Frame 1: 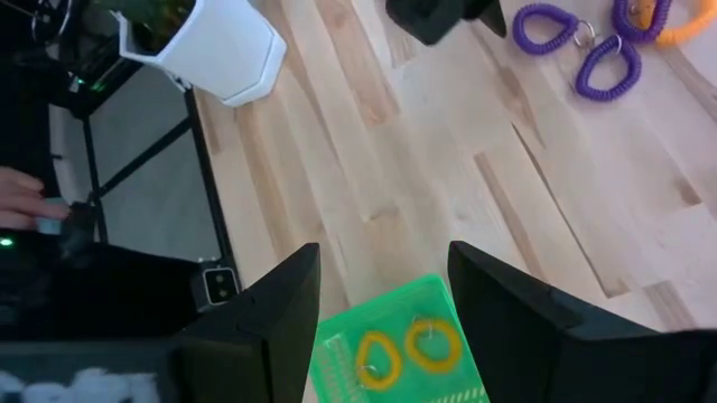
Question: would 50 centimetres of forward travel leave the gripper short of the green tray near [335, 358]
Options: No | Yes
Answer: No

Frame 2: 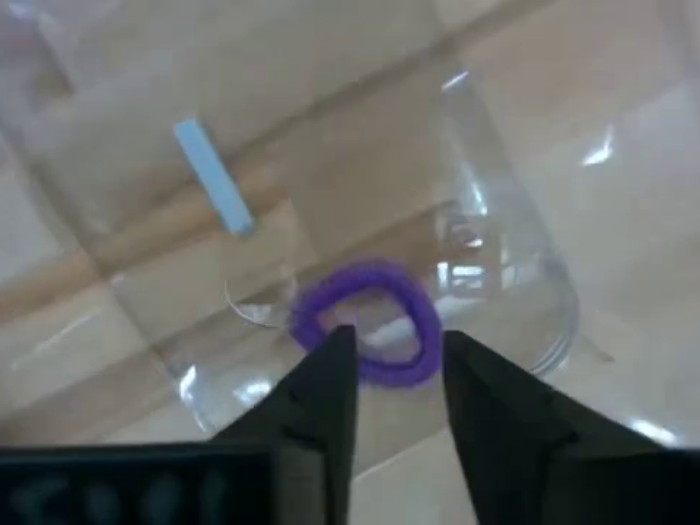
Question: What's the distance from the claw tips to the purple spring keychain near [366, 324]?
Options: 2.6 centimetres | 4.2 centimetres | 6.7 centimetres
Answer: 6.7 centimetres

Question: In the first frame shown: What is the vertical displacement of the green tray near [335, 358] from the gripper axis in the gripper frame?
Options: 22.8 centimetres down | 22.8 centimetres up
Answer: 22.8 centimetres down

